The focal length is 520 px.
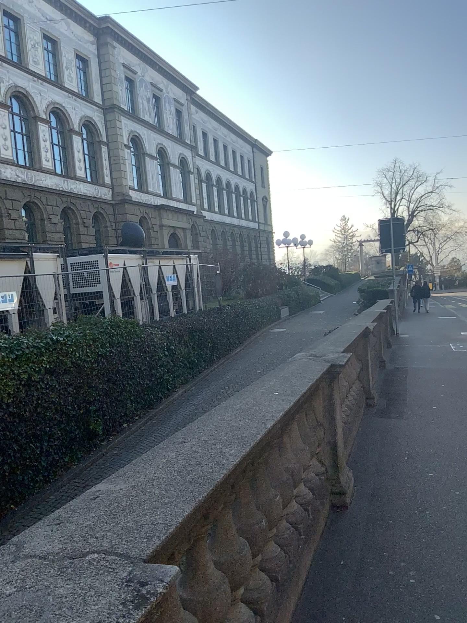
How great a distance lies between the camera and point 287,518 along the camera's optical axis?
274cm

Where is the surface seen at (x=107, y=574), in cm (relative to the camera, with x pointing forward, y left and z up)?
(96, 23, -50)

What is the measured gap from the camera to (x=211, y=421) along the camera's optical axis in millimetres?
2037

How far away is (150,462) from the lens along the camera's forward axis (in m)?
1.54

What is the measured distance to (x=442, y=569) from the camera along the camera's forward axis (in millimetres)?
2852

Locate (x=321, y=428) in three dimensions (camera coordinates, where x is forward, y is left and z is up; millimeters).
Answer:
(3799, -651, -908)

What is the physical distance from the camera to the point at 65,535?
1.09m

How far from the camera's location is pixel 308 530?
3039 mm

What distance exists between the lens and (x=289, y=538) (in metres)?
2.69

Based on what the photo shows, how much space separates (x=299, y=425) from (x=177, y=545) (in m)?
1.92

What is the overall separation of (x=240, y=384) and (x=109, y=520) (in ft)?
5.96

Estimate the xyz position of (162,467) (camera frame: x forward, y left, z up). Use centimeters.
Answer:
(150, 20, -47)

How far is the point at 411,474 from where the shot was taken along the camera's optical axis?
422 cm

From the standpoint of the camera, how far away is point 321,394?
376 centimetres

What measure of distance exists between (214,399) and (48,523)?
1.42 meters
